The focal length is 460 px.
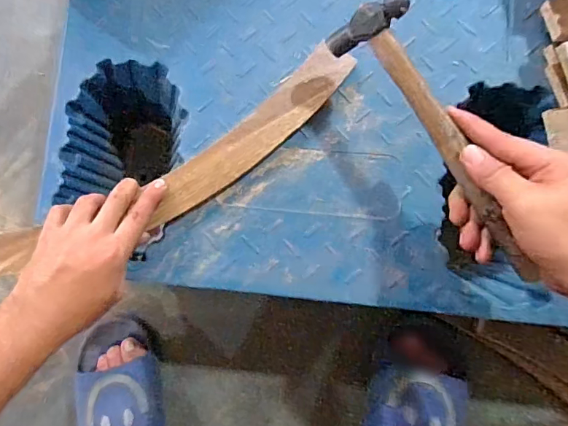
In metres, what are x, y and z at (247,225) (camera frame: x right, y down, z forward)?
(-0.042, 0.013, 0.489)

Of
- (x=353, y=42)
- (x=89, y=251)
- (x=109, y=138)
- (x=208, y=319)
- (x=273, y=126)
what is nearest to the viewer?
(x=89, y=251)

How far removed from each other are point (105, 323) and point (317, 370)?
290 mm

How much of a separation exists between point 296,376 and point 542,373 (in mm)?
285

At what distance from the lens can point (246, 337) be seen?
2.063 ft

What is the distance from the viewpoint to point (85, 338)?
0.577 meters

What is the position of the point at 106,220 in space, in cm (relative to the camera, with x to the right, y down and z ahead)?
(-17.7, 0.8, 43.0)

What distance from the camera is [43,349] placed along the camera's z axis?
36.4cm

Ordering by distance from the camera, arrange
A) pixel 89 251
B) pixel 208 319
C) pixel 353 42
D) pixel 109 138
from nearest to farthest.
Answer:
pixel 89 251 → pixel 353 42 → pixel 109 138 → pixel 208 319

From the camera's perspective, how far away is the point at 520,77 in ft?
1.740

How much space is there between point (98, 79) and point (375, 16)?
30.8 cm

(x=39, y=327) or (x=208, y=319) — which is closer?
(x=39, y=327)

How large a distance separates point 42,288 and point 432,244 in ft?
1.262

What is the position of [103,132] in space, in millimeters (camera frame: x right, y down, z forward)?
(-226, -101, 536)

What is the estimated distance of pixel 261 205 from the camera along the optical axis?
493 millimetres

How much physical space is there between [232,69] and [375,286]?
279 mm

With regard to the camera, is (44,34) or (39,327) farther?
(44,34)

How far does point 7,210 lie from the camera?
624 millimetres

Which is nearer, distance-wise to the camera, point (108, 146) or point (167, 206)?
point (167, 206)

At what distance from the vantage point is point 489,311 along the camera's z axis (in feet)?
1.633

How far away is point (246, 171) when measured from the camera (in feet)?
1.614

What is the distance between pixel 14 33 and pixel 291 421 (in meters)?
0.695

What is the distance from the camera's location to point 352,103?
511 millimetres
